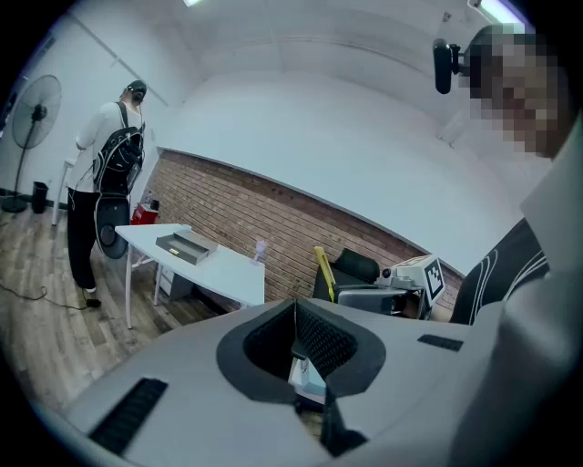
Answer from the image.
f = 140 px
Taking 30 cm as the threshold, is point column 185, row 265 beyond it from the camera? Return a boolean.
true
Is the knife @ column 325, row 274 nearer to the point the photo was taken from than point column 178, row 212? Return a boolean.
true
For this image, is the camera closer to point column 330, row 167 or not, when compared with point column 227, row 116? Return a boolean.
true
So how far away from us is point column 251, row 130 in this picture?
114.9 cm
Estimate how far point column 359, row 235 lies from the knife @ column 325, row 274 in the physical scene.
103.6 cm
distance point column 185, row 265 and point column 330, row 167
113.7 cm
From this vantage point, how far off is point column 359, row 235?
108.0 cm
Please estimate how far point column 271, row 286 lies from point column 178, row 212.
140.2 cm
